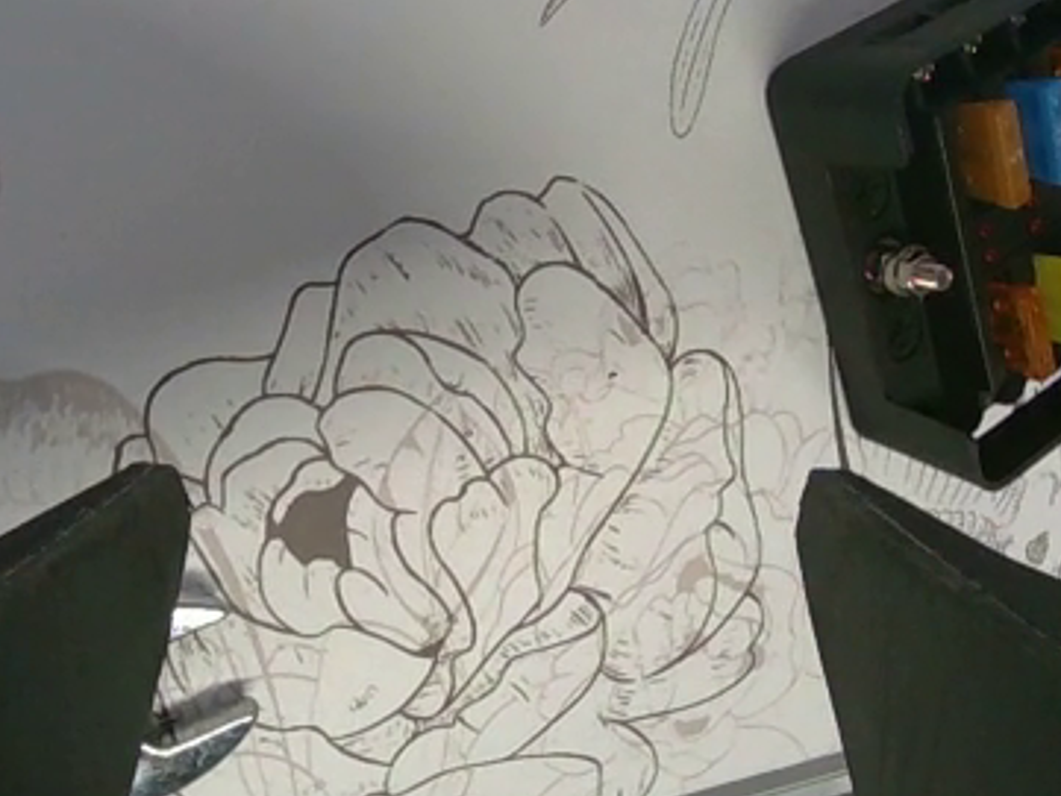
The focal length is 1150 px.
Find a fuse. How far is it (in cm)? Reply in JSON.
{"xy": [986, 127], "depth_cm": 19.7}
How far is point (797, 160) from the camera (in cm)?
21.1
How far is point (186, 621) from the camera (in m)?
0.181
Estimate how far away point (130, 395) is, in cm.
17.0
